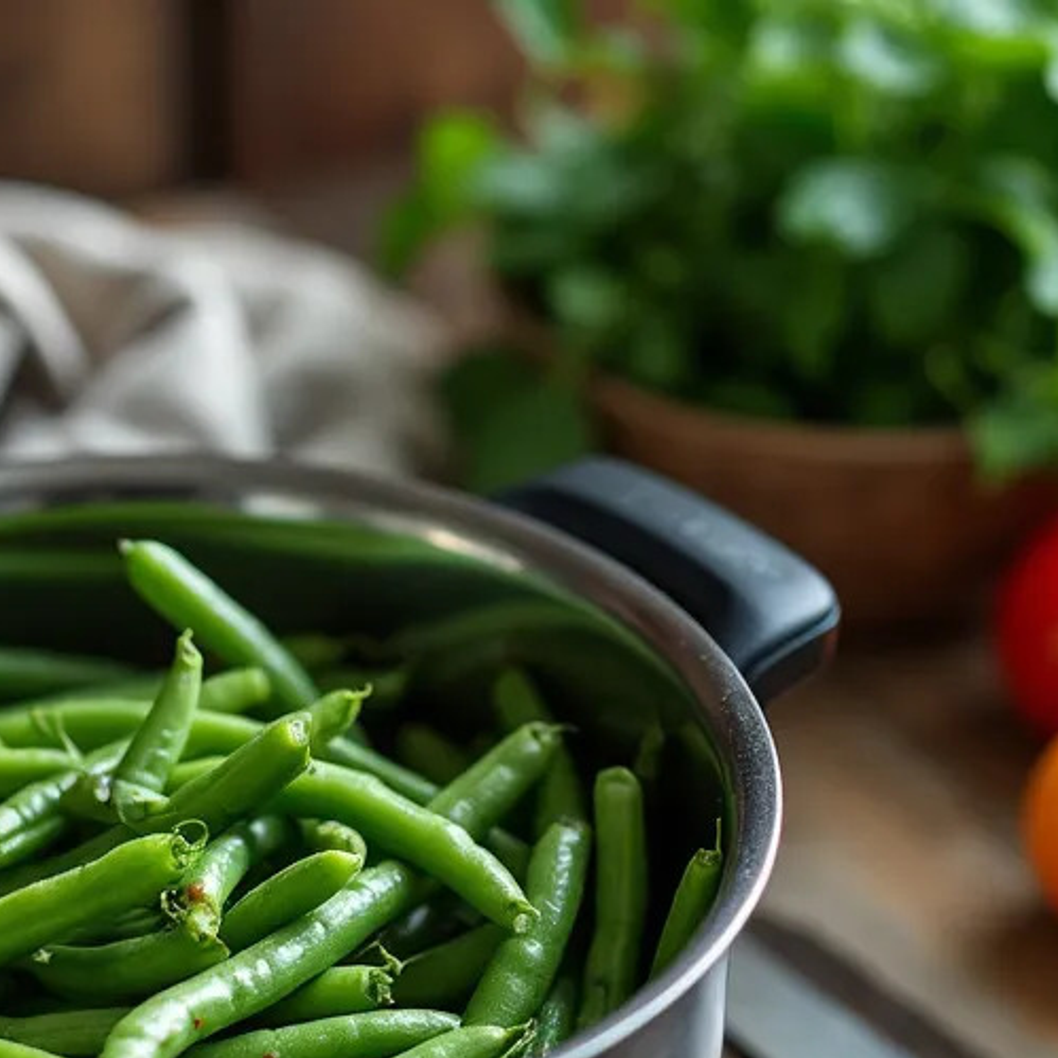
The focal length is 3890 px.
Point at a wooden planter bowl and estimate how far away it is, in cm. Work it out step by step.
Pixel: (849, 501)
Edge pixels: (594, 414), (1012, 552)
Apparent span = √((1012 - 594)² + (552 - 414)²) = 440 px
Physical span ≈ 9.8 cm
Distance = focal length × physical span / apparent span = 3890 × 9.8 / 440 = 86.6 cm
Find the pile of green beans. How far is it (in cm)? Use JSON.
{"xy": [168, 883], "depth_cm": 65.7}
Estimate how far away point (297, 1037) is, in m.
0.65
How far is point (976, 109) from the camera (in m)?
0.84
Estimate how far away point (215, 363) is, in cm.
86.1
